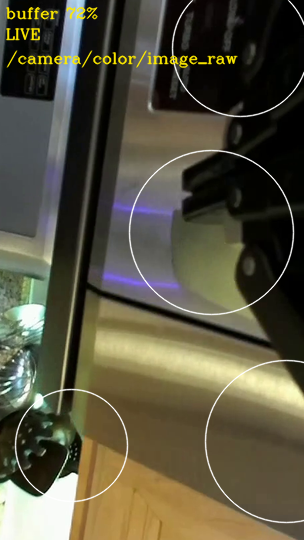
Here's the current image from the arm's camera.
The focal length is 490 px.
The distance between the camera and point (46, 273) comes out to 62 centimetres.
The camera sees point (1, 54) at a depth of 61 centimetres.
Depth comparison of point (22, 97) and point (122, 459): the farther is point (22, 97).
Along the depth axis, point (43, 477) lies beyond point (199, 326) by 44 centimetres.
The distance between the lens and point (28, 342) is 68 centimetres.
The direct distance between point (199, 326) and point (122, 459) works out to 17 centimetres.
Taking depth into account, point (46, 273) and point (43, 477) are 28 centimetres apart.
